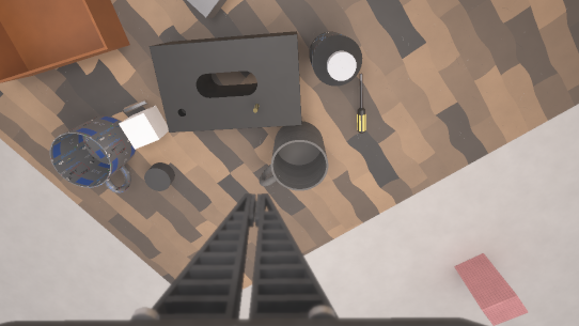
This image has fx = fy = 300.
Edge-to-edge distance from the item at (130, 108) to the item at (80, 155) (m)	0.02
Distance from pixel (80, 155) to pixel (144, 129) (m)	0.14
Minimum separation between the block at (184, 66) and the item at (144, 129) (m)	0.04
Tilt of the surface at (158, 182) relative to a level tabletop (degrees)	0
